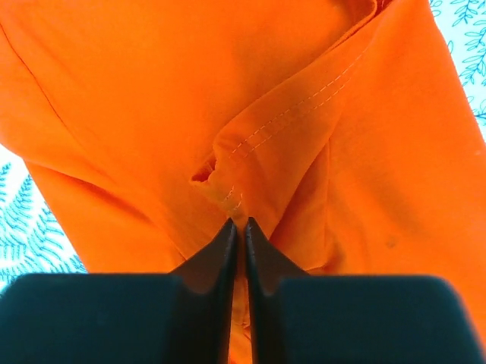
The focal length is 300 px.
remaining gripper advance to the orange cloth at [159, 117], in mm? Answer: 44 mm
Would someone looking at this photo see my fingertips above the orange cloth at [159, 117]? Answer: no
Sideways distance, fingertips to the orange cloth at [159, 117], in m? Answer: left by 0.04 m
